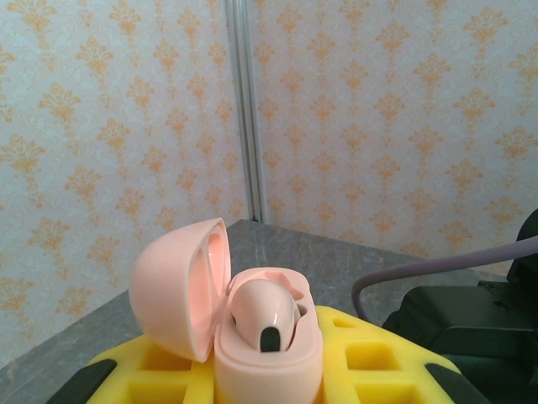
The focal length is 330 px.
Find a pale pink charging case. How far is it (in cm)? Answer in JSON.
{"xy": [181, 289], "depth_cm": 5.4}
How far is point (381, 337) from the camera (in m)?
0.068
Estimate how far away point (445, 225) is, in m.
0.656
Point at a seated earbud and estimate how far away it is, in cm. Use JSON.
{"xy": [266, 315], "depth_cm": 5.7}
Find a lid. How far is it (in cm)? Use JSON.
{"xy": [181, 273], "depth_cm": 5.7}
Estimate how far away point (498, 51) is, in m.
0.519
